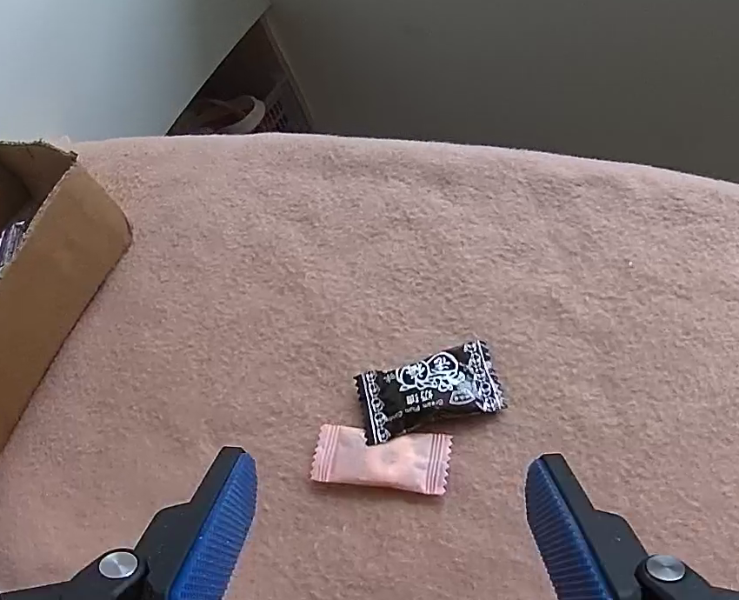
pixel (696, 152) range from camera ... 62 cm.
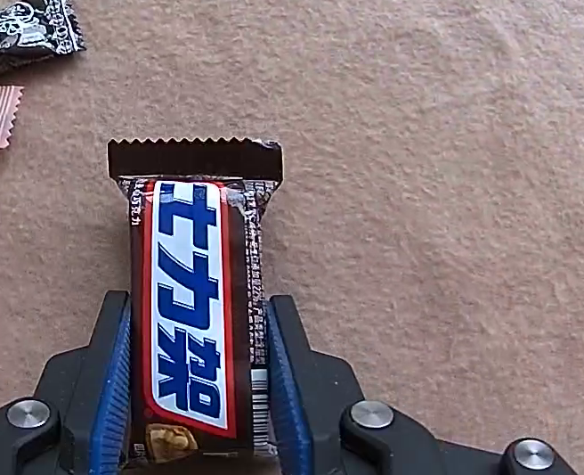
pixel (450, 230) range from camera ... 14 cm.
